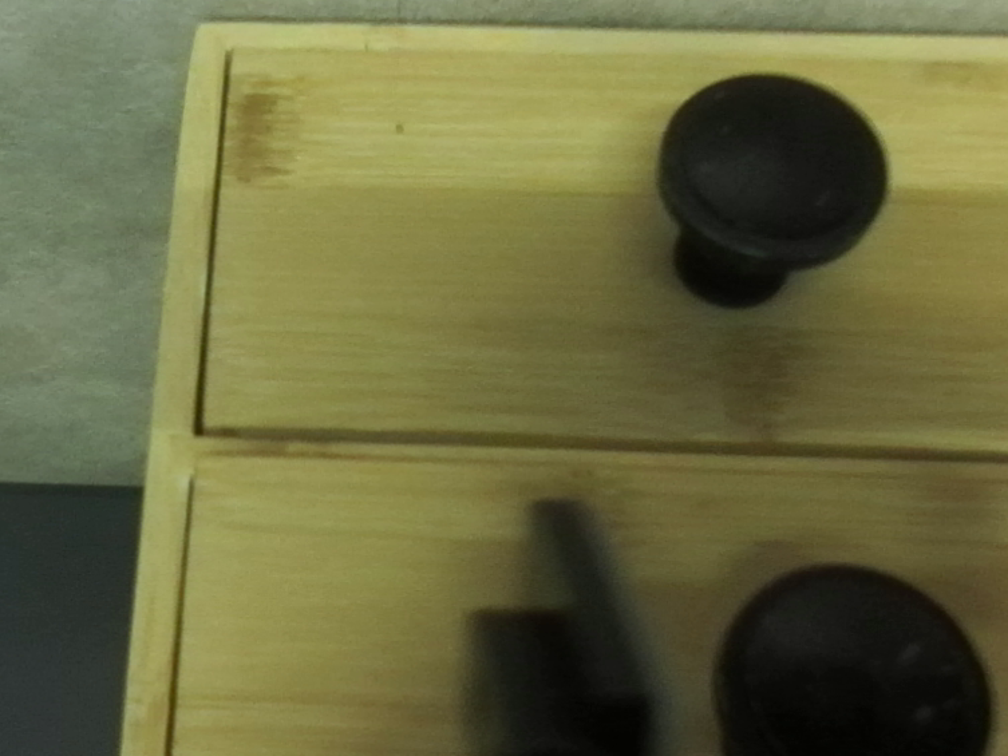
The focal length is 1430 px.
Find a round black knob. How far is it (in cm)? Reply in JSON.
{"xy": [774, 159], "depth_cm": 19.2}
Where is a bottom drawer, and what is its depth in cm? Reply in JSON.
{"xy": [355, 551], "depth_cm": 19.3}
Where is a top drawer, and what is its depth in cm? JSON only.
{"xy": [445, 295], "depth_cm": 20.8}
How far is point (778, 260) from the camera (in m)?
0.188
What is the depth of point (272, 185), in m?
0.215
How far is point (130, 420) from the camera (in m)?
0.384
